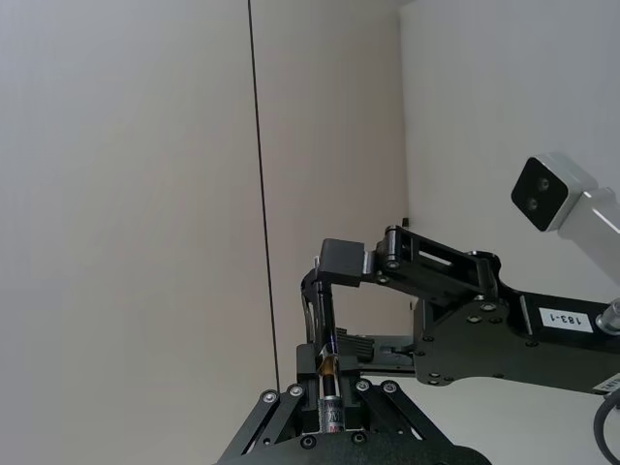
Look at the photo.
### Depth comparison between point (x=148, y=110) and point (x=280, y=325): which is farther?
point (x=280, y=325)

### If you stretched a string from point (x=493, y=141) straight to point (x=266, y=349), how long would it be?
53.8 centimetres

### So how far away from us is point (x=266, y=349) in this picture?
48.7 centimetres

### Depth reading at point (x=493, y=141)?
69.2 centimetres

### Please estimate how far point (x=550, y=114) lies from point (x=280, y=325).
56.2 centimetres

